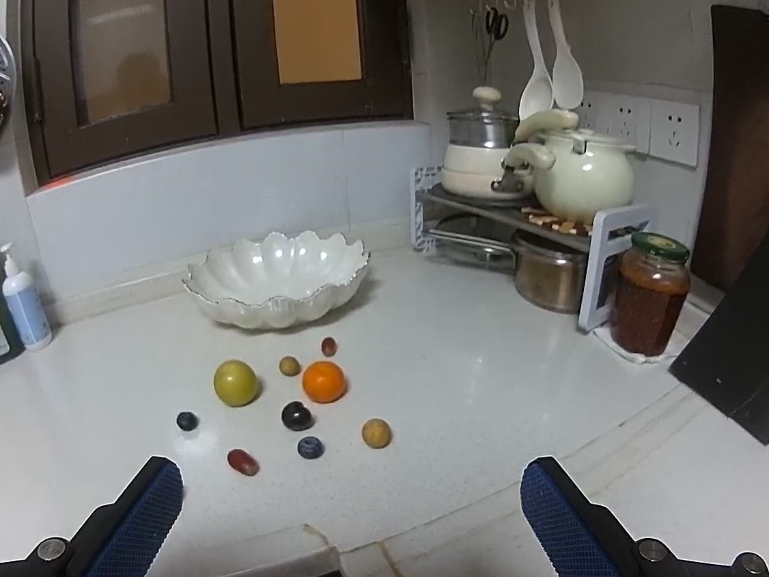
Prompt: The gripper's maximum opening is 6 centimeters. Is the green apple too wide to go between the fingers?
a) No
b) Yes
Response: a

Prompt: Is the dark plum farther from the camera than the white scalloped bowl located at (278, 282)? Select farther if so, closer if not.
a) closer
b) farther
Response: a

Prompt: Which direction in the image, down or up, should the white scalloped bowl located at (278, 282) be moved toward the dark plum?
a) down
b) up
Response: a

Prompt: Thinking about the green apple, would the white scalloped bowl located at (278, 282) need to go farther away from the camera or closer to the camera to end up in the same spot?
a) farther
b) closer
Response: b

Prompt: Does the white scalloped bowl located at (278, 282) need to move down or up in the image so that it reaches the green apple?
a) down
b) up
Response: a

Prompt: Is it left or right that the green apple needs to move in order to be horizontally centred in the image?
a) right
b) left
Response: a

